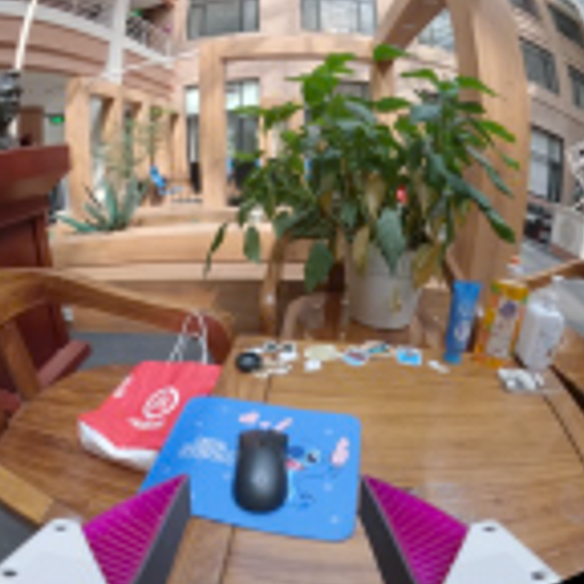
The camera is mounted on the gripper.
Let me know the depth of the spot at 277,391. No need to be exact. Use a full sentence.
The distance from the camera to the spot at 277,391 is 21 inches.
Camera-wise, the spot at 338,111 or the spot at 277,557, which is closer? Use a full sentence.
Between the spot at 338,111 and the spot at 277,557, the one closer to the camera is the spot at 277,557.
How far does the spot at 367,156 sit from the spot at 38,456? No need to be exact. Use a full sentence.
The distance of the spot at 38,456 from the spot at 367,156 is about 43 inches.
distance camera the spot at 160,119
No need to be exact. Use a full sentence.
Looking through the camera, the spot at 160,119 is about 228 inches away.
